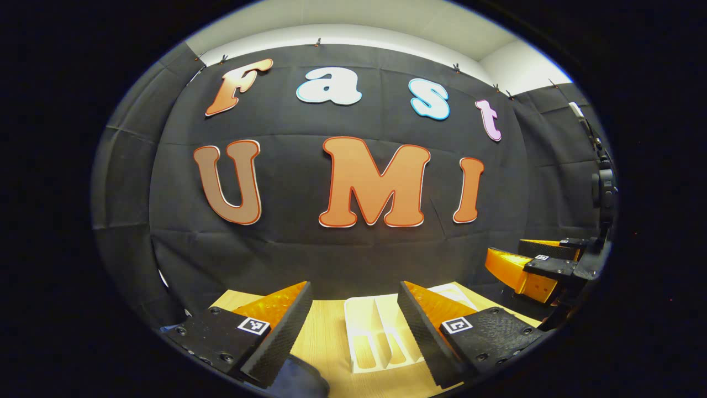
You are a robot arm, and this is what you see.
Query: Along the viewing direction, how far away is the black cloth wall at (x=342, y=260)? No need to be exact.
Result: 23in
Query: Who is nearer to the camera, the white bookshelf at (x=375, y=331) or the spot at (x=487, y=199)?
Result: the white bookshelf at (x=375, y=331)
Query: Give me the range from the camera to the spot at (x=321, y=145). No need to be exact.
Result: 20in
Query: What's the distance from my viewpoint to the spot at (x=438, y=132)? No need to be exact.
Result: 22in
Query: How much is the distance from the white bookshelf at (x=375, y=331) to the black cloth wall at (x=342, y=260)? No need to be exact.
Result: 12in
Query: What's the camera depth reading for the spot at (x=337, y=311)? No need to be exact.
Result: 22in
